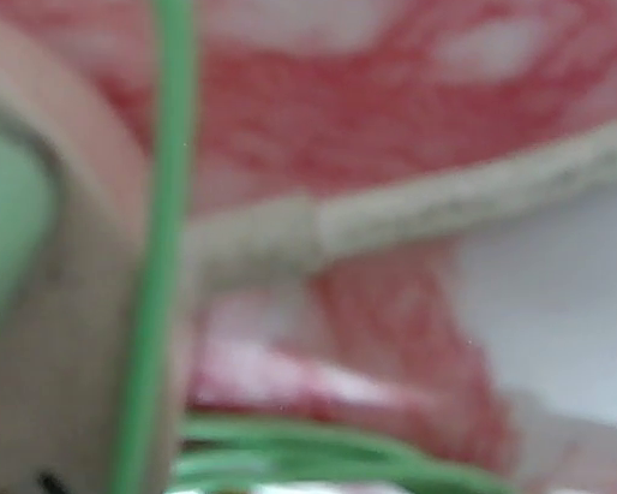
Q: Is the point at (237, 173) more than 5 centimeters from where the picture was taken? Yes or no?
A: yes
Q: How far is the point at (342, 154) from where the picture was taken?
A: around 10.7 centimeters
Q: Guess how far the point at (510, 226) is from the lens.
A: around 10.7 centimeters
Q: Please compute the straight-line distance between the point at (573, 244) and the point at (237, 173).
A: around 4.8 centimeters
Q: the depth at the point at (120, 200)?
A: around 8.7 centimeters
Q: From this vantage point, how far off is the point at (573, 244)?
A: around 10.7 centimeters
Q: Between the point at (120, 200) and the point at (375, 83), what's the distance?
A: around 3.7 centimeters
